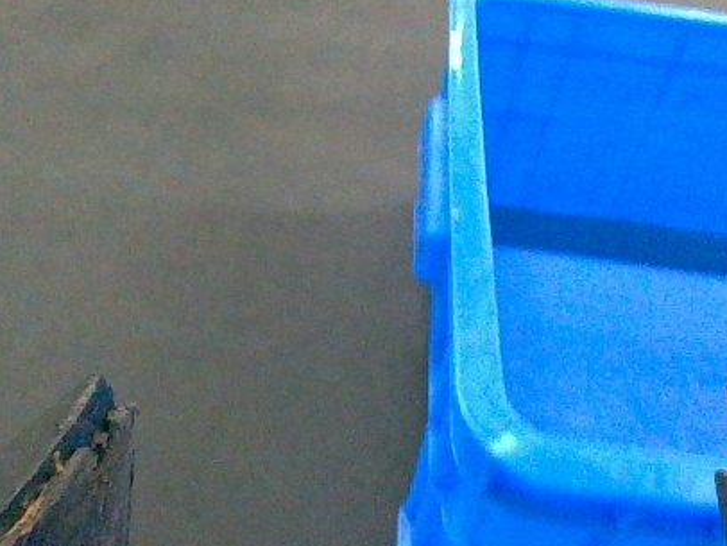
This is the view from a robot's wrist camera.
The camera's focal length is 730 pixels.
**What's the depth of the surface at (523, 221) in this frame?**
approx. 0.517 m

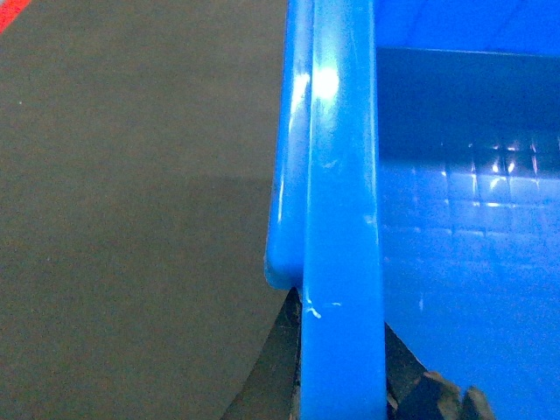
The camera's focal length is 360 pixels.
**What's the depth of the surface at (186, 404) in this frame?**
approx. 0.283 m

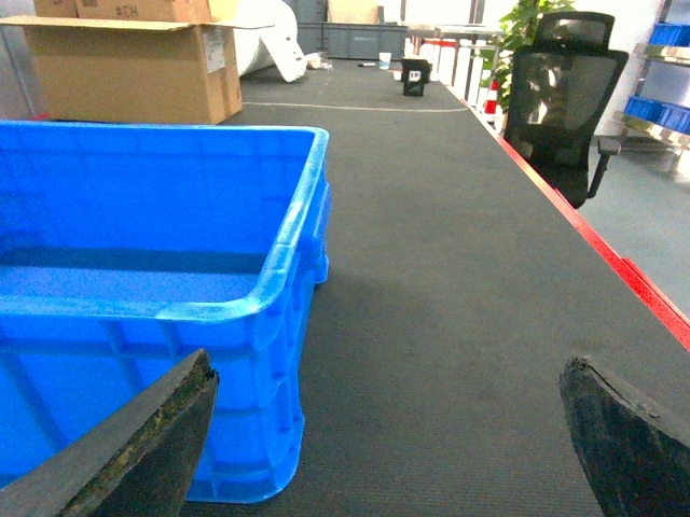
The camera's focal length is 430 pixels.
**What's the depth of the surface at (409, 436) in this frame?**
approx. 0.336 m

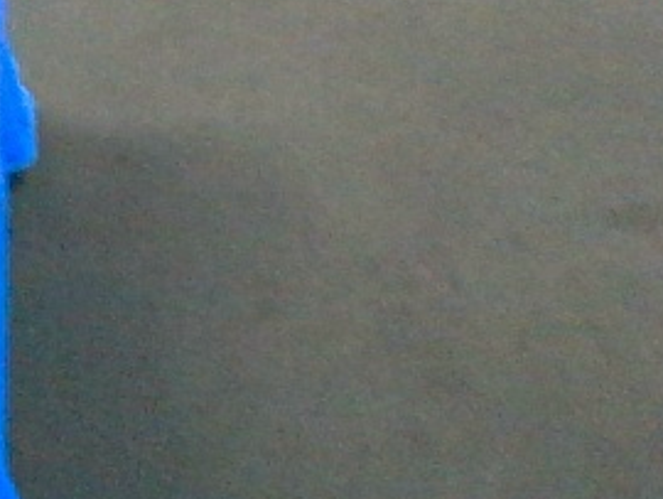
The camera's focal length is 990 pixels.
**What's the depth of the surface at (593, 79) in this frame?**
approx. 0.536 m

